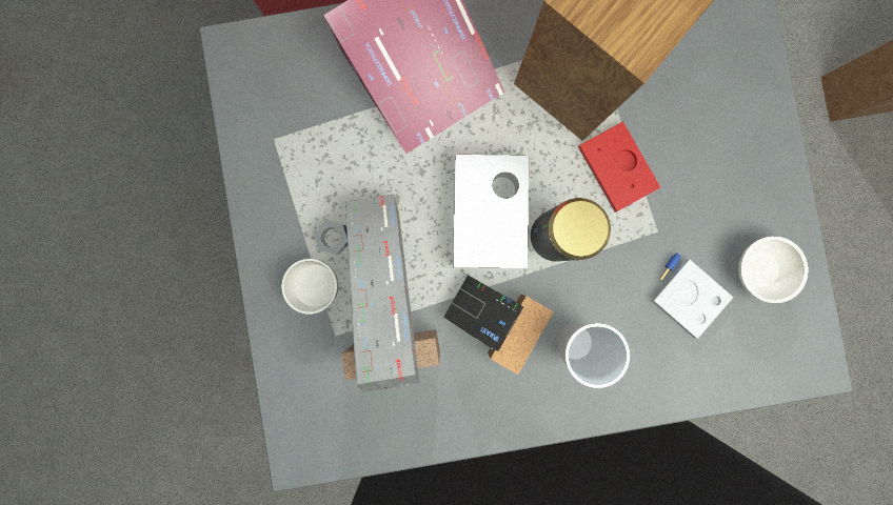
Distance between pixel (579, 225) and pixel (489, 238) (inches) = 5 inches
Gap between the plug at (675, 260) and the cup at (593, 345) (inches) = 4 inches
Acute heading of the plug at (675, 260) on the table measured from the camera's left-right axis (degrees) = 54 deg
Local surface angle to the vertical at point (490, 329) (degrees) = 54 deg
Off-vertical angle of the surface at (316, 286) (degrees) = 90 deg
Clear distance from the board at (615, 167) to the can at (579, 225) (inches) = 2 inches
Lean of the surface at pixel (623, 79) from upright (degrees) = 0 deg
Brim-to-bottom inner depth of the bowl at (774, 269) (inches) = 1 inch
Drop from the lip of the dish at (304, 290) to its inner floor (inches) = 1 inch
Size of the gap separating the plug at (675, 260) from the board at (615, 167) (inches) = 3 inches
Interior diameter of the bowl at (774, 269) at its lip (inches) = 3 inches
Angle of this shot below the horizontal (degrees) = 88 deg
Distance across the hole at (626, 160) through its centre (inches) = 1 inch
